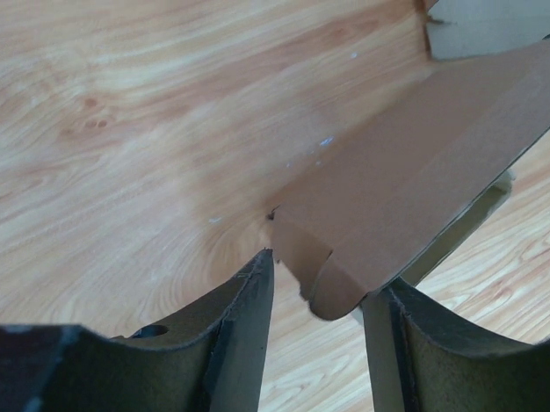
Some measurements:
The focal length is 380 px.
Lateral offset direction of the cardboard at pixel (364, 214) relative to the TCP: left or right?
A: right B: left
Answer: A
